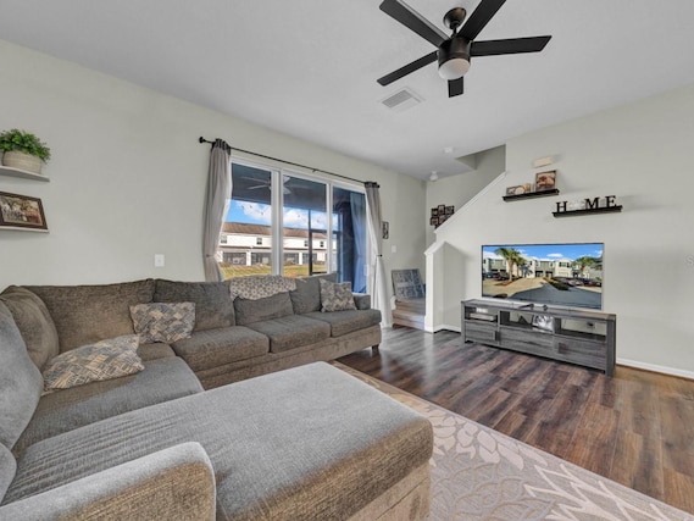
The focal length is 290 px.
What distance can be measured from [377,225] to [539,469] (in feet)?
11.8

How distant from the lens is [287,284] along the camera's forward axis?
3.33 m

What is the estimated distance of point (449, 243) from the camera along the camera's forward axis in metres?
4.43

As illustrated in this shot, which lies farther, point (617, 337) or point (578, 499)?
point (617, 337)

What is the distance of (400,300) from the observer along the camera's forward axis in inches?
196

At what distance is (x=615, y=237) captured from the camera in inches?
120

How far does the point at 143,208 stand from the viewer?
271cm

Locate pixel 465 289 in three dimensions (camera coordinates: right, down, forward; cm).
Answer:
(176, 43, 427)

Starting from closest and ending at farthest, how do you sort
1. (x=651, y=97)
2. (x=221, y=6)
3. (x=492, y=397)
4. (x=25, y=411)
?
(x=25, y=411) → (x=221, y=6) → (x=492, y=397) → (x=651, y=97)

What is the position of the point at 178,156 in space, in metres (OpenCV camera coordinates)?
(-1.66, -1.03, 2.89)

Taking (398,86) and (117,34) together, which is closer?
(117,34)

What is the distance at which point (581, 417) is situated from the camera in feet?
6.65

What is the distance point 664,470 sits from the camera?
5.02ft

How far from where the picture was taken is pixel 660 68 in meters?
2.38

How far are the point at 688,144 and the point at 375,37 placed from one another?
10.2 ft

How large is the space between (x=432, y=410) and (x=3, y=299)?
2.78 m

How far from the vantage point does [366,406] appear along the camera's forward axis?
1.26m

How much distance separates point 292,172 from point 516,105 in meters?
2.64

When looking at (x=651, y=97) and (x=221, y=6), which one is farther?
(x=651, y=97)

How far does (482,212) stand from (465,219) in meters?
0.26

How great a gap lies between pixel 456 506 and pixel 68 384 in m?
2.05

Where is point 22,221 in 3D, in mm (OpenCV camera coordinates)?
(-2331, -282, 2125)

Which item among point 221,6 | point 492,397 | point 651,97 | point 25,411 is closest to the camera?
point 25,411
